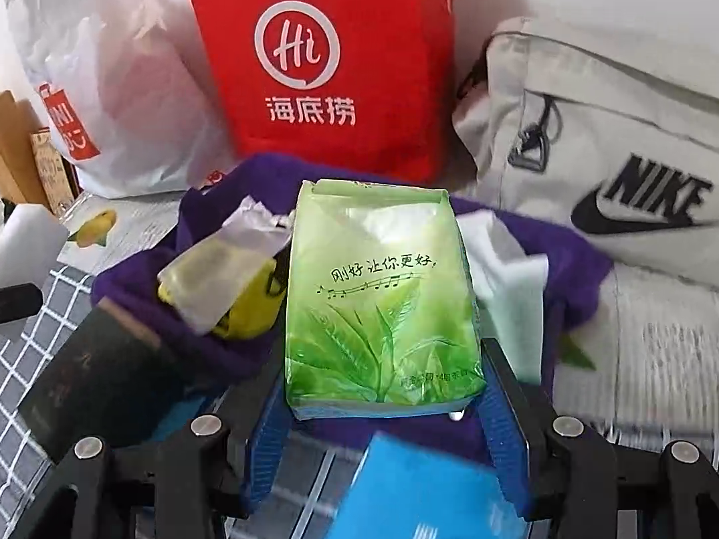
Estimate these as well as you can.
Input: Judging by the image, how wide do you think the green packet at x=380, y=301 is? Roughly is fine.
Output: 5 cm
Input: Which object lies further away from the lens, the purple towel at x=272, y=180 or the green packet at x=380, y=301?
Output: the purple towel
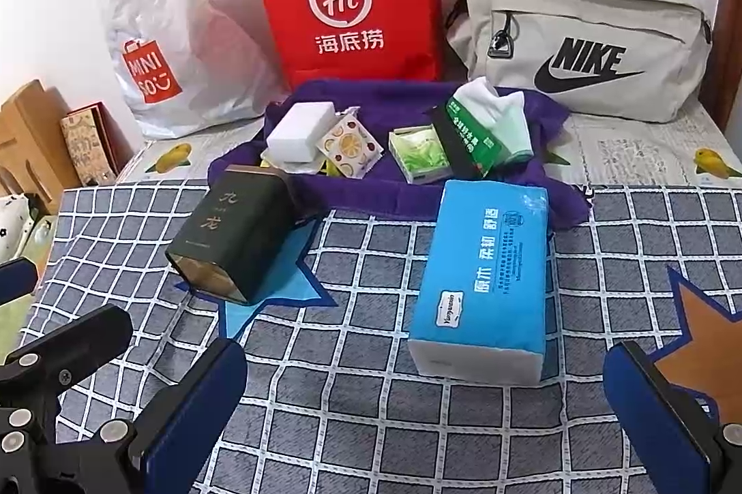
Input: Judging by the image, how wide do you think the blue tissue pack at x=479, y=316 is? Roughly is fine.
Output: 8 cm
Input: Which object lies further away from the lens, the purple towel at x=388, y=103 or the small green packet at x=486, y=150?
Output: the purple towel
